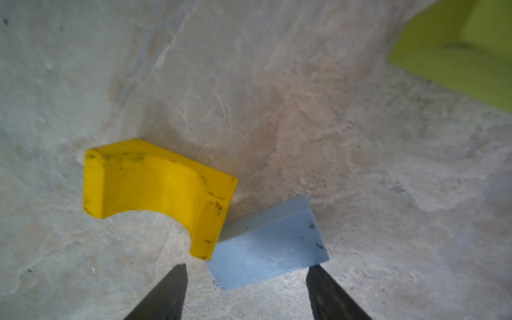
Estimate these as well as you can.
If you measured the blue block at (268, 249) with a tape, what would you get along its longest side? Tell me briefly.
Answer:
Maybe 6.0 cm.
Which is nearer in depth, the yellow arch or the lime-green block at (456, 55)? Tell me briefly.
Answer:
The lime-green block is in front.
